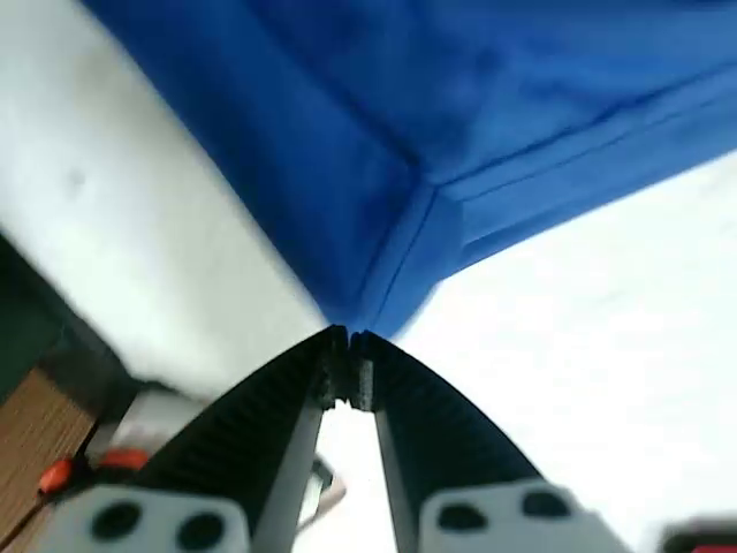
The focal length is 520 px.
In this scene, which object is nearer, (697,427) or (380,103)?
(380,103)

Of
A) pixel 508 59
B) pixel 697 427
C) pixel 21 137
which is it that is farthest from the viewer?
pixel 697 427

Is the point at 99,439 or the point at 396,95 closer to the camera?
the point at 396,95

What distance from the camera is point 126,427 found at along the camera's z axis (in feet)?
0.753

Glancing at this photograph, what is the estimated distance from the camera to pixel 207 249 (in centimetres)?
18.6

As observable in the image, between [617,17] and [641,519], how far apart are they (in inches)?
8.82

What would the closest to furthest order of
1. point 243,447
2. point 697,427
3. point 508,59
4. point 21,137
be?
point 243,447
point 508,59
point 21,137
point 697,427

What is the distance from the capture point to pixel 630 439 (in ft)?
0.710

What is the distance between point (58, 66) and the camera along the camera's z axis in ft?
0.503

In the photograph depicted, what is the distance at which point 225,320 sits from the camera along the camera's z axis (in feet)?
0.671

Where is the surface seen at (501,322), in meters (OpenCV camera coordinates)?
(0.044, 0.016, 0.189)

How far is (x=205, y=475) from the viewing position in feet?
0.279

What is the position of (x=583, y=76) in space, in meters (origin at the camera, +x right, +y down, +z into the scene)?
(0.053, -0.053, 0.137)

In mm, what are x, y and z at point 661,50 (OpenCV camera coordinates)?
(71, -57, 130)

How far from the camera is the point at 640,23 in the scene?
0.127 meters

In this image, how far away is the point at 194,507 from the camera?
0.240 feet

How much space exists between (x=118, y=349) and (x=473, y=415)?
176 mm

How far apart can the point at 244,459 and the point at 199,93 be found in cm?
11.1

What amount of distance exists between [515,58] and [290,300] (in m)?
0.112

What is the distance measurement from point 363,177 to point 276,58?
4.1 centimetres

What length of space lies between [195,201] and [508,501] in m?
0.141

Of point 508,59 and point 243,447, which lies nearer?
point 243,447

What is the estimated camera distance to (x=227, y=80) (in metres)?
0.150
